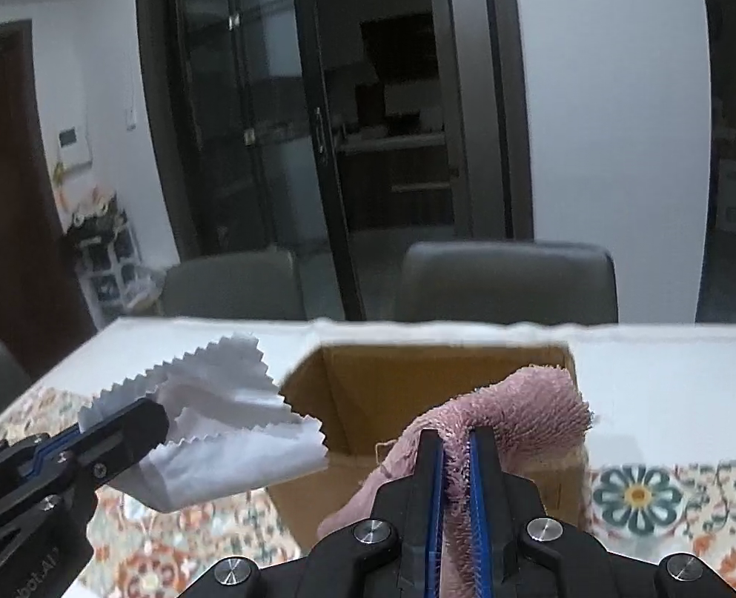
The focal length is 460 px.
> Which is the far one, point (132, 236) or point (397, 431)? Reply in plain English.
It's point (132, 236).
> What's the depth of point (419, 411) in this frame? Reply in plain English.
About 1.4 ft.
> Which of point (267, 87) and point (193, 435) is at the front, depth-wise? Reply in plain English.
It looks like point (193, 435) is nearer.
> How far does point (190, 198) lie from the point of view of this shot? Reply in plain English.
Looks like 6.5 ft.
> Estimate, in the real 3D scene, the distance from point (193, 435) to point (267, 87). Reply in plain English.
I'd say 5.8 ft.
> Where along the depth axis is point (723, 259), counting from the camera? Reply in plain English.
About 7.5 ft from the camera.
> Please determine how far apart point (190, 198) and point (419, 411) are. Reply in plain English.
Straight line: 6.2 ft.
